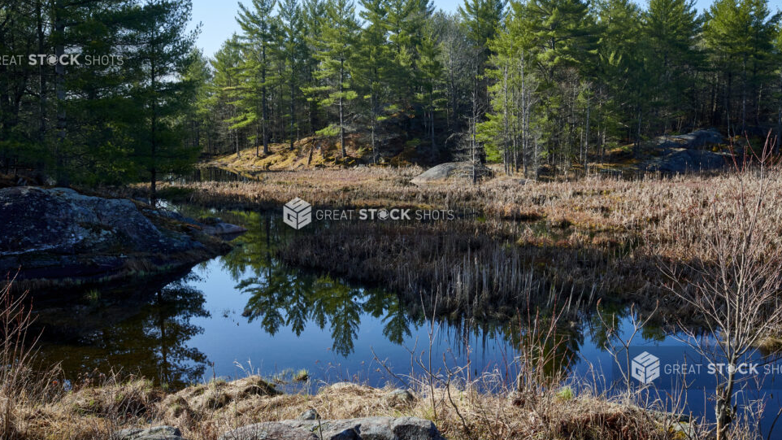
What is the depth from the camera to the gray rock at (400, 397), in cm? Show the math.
Edge pixels: (385, 398), (414, 396)
True size across the line of sight ≈ 29.7 cm
Size in pixels = √((414 − 385)² + (398 − 396)²) = 29 px
Focal length ≈ 460 px
Distance from the camera = focal length × true size / size in pixels = 460 × 29.7 / 29 = 471.1 cm
